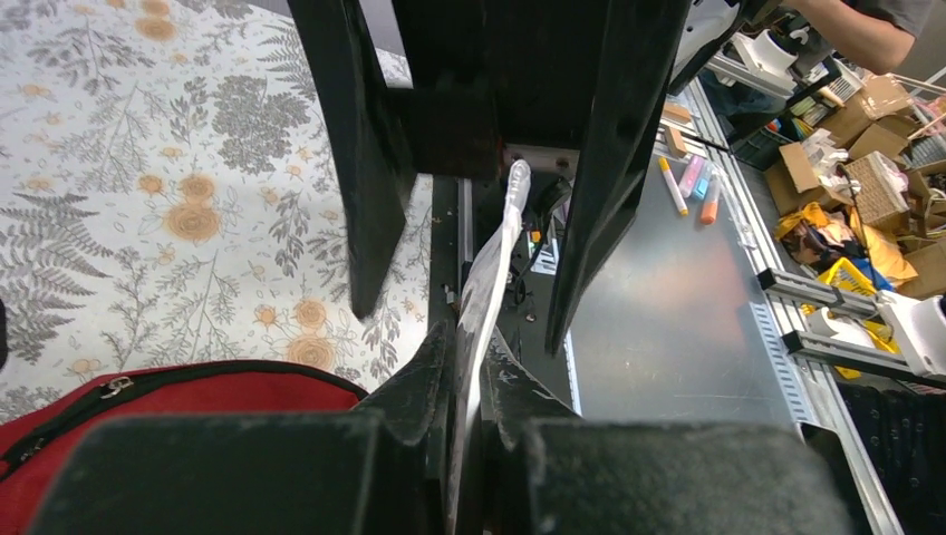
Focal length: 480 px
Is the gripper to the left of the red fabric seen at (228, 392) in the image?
No
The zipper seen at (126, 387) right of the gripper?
No
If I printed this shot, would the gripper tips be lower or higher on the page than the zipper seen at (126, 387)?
The gripper tips are higher in the shot.
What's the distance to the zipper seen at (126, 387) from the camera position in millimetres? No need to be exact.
Approximately 259 millimeters.
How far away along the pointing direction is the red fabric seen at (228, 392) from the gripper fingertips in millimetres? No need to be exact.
42 millimeters more.
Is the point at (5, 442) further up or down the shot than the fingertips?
In the shot, the point at (5, 442) appears further down.
